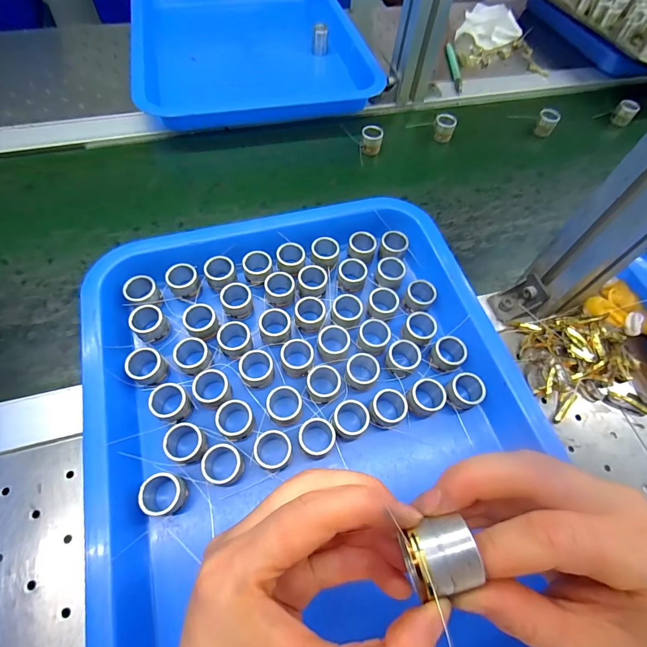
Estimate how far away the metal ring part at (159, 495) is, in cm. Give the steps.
Edges: (137, 493), (188, 493)
Real size across the view ≈ 3.3 cm
Size in pixels = 188 − 137 = 51 px
Focal length ≈ 370 px
Depth = focal length × real size ÷ size in pixels = 370 × 3.3 ÷ 51 = 23.9 cm
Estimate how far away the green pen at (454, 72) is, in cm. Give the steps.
Edges: (448, 42), (460, 93)
Real size across the view ≈ 7.8 cm
Size in pixels = √((460 − 448)² + (93 − 42)²) = 52 px
Depth = focal length × real size ÷ size in pixels = 370 × 7.8 ÷ 52 = 55.5 cm
